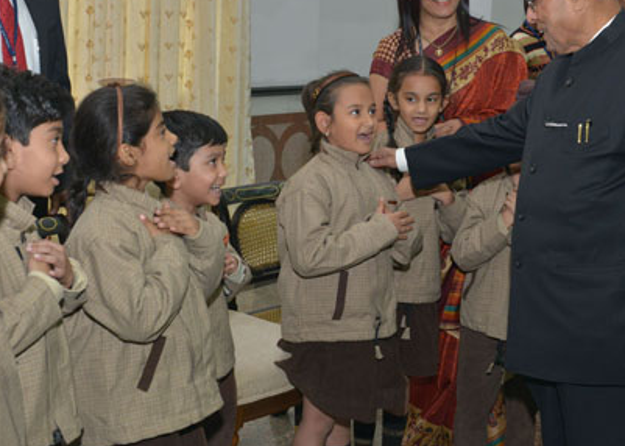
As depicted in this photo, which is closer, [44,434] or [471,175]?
[44,434]

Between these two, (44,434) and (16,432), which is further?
(44,434)

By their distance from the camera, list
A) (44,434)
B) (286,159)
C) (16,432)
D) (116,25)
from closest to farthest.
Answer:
(16,432)
(44,434)
(116,25)
(286,159)

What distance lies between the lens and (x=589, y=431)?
2177mm

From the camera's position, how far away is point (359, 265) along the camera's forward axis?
2593 millimetres

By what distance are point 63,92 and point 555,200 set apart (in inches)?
42.2

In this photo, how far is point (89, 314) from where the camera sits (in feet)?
6.61

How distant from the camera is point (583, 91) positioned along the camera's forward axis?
2.12 metres

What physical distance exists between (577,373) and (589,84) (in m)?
0.62

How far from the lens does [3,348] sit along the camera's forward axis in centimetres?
147

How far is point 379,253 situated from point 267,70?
2768 mm

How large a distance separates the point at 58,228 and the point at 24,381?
858 mm

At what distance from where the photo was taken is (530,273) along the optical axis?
2.18m

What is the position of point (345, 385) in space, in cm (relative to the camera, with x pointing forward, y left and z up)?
(260, -9, -43)

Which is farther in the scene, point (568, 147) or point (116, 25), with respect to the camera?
point (116, 25)

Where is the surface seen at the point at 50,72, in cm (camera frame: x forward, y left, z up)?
(276, 76, 44)

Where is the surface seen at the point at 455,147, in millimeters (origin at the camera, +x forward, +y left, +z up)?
(2653, -388, 206)

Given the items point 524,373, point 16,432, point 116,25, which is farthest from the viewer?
point 116,25

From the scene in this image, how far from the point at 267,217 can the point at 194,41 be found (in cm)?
174

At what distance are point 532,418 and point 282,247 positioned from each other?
92 cm

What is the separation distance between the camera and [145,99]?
2142mm

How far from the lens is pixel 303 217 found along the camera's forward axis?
100 inches

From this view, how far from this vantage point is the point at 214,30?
474 cm
